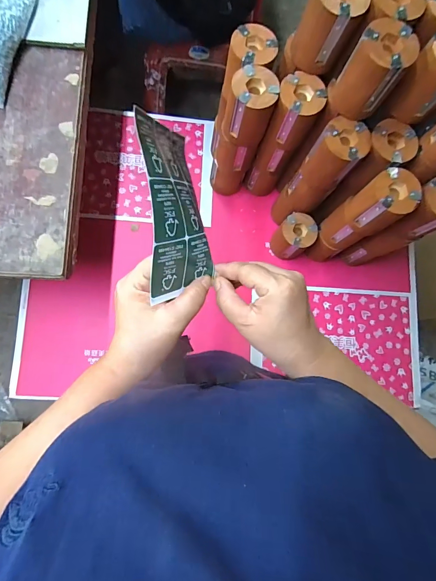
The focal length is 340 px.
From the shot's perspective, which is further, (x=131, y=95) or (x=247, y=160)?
(x=131, y=95)

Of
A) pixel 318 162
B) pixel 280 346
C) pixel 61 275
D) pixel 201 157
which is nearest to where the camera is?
pixel 280 346

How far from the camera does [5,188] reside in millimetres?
549

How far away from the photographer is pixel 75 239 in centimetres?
57.3

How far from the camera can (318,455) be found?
17.5cm

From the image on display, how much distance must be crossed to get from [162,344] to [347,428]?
0.141 m

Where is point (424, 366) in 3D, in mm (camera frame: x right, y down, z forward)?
(742, 274, 1218)

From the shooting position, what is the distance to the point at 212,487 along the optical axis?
15.8cm

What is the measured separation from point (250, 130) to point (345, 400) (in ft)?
1.750

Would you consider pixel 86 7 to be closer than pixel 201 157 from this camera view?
Yes

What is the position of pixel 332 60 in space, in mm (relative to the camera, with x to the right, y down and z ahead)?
(181, -362, 550)

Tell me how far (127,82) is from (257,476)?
154.4 cm

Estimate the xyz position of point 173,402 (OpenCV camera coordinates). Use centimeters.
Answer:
(-2.9, 7.3, 21.3)

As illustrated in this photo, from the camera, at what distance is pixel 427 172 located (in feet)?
1.868

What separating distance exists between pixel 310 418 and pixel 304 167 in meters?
0.550

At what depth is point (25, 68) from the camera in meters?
0.595

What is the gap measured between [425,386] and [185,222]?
1.172 m

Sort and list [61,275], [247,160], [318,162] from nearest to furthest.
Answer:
[61,275] < [318,162] < [247,160]

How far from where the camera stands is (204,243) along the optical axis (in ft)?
0.926

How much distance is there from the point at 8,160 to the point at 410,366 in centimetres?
94.1

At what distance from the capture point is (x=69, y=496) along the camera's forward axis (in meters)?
0.154

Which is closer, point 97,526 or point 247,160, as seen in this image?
point 97,526

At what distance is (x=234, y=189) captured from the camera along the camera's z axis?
2.652 feet
